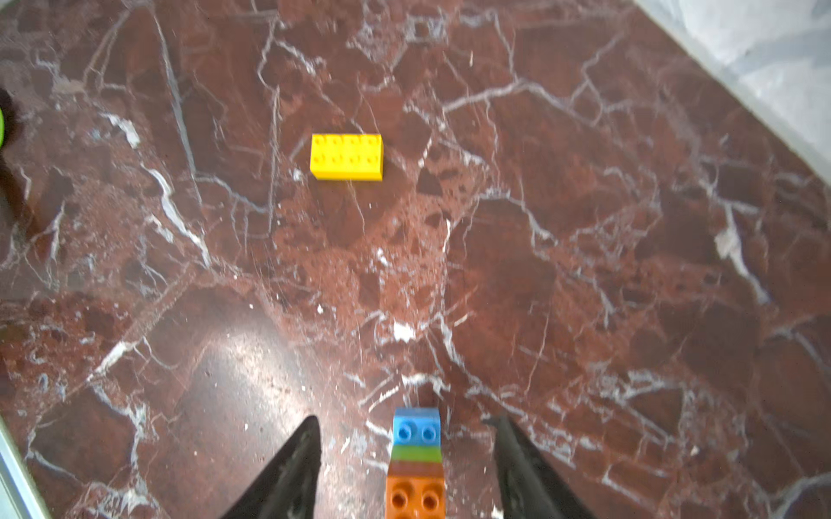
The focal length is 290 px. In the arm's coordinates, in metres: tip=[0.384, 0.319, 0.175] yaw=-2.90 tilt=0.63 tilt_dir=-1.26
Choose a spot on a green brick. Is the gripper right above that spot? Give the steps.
Green brick: at (405, 453)
Spot straight below the gripper: (416, 357)
Offset right in the image ≈ -0.006 m
Offset up in the image ≈ -0.045 m
Image right, in the arm's axes = (cos(yaw), sin(yaw)) = (cos(-2.90), sin(-2.90)) = (-0.971, -0.239)
Image up, in the arm's axes = (-sin(yaw), cos(yaw)) = (0.239, -0.971)
Move = offset right · image right + offset up · image up = -0.006 · (-0.971, -0.239) + (-0.045) · (0.239, -0.971) = (-0.005, 0.045) m
Goal = tip + move = (0.384, 0.319) + (-0.005, 0.045) = (0.379, 0.364) m
Length of the move = √((-0.005)² + 0.045²) = 0.045 m
Lined up (within 0.02 m)? 0.045 ≥ 0.02, so no
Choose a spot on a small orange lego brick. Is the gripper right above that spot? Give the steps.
Small orange lego brick: at (413, 478)
Spot straight below the gripper: (416, 357)
Offset right in the image ≈ 0.001 m
Offset up in the image ≈ -0.048 m
Image right, in the arm's axes = (cos(yaw), sin(yaw)) = (cos(-2.90), sin(-2.90)) = (-0.971, -0.239)
Image up, in the arm's axes = (-sin(yaw), cos(yaw)) = (0.239, -0.971)
Move = offset right · image right + offset up · image up = 0.001 · (-0.971, -0.239) + (-0.048) · (0.239, -0.971) = (-0.012, 0.046) m
Goal = tip + move = (0.384, 0.319) + (-0.012, 0.046) = (0.372, 0.365) m
Length of the move = √((-0.012)² + 0.046²) = 0.048 m
Lined up (within 0.02 m)? 0.048 ≥ 0.02, so no
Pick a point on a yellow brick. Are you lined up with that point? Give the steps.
Yellow brick: at (347, 157)
Spot straight below the gripper: (416, 357)
Offset right in the image ≈ -0.062 m
Offset up in the image ≈ 0.165 m
Image right, in the arm's axes = (cos(yaw), sin(yaw)) = (cos(-2.90), sin(-2.90)) = (-0.971, -0.239)
Image up, in the arm's axes = (-sin(yaw), cos(yaw)) = (0.239, -0.971)
Move = offset right · image right + offset up · image up = -0.062 · (-0.971, -0.239) + 0.165 · (0.239, -0.971) = (0.100, -0.145) m
Goal = tip + move = (0.384, 0.319) + (0.100, -0.145) = (0.484, 0.174) m
Length of the move = √(0.100² + (-0.145)²) = 0.176 m
Lined up (within 0.02 m)? 0.176 ≥ 0.02, so no
